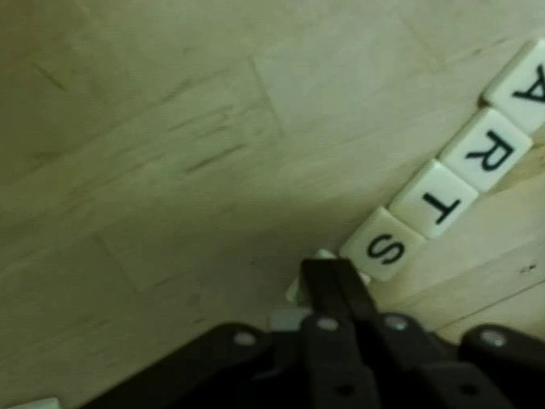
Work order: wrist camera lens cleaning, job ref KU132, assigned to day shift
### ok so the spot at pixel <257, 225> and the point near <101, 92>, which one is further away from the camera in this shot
The spot at pixel <257, 225>

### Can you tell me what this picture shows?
A dark gripper reaches over a pale wooden surface where letter tiles reading A, R, T and S sit in a diagonal row.

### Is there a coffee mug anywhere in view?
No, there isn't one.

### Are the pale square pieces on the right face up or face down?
They are face up.

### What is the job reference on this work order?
The job reference is KU132.

